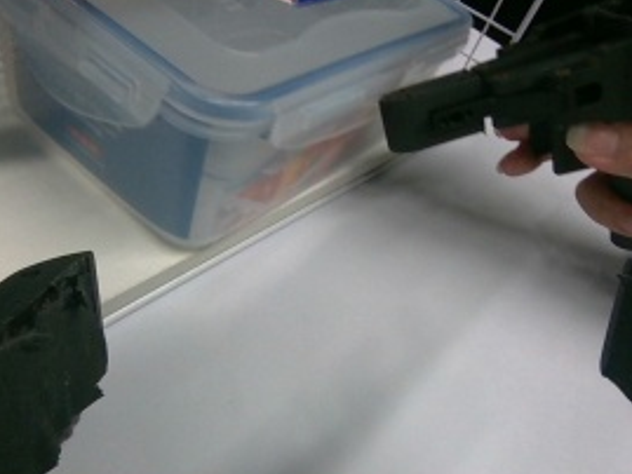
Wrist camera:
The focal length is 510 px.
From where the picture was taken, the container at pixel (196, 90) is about 15.2 cm away.
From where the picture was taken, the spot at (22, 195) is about 18.7 cm away.
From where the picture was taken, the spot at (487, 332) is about 22.8 cm away.
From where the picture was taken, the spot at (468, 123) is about 21.1 cm away.
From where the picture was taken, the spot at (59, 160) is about 20.5 cm away.
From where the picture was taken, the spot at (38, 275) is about 7.1 cm away.
